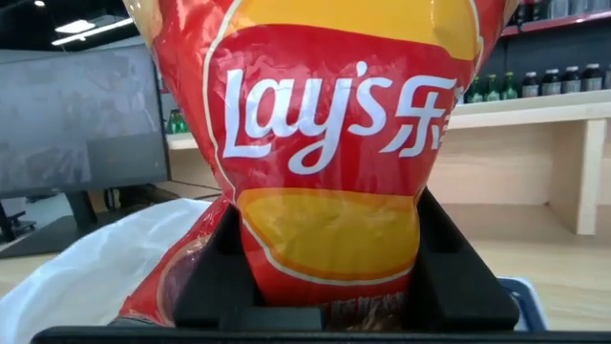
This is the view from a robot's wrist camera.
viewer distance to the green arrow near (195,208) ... Not visible.
direct distance the surface at (417,158)–the chip bag near (325,124) ... 2.3 cm.
